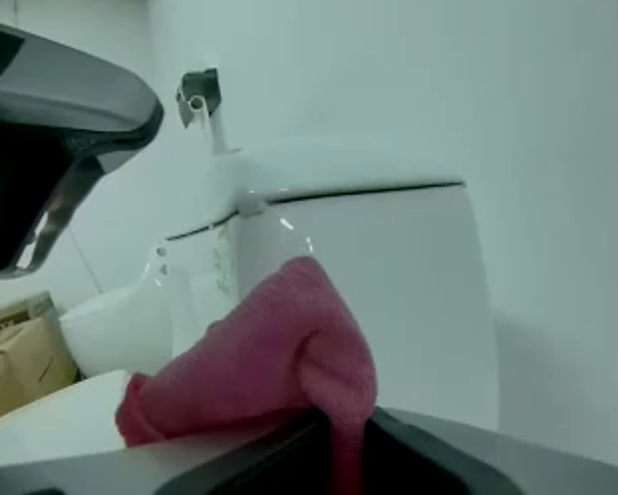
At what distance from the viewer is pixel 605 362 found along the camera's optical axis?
226 mm

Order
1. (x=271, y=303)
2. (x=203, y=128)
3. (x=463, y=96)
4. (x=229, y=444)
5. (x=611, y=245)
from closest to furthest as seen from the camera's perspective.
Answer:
1. (x=229, y=444)
2. (x=271, y=303)
3. (x=611, y=245)
4. (x=463, y=96)
5. (x=203, y=128)

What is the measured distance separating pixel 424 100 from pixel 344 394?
38.7 centimetres

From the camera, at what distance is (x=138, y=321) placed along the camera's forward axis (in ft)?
3.878

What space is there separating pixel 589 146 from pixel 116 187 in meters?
2.082

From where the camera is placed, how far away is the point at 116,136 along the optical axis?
0.106 meters

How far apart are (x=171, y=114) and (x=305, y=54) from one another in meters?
1.261

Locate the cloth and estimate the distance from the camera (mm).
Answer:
[265,354], 97 mm

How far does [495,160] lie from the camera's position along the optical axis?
0.987ft

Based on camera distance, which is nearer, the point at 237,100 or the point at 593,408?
the point at 593,408

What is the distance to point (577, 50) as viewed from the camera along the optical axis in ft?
0.635

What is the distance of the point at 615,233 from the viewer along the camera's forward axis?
0.206 m

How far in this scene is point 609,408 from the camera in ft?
0.726

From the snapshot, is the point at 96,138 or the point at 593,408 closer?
the point at 96,138

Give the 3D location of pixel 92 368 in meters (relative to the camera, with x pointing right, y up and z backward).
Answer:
(-0.927, -0.497, -1.093)

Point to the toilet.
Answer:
(362,267)

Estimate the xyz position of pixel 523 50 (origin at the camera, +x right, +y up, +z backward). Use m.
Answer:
(0.219, 0.212, -0.238)

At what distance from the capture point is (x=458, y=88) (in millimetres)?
314

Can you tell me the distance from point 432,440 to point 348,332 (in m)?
0.043
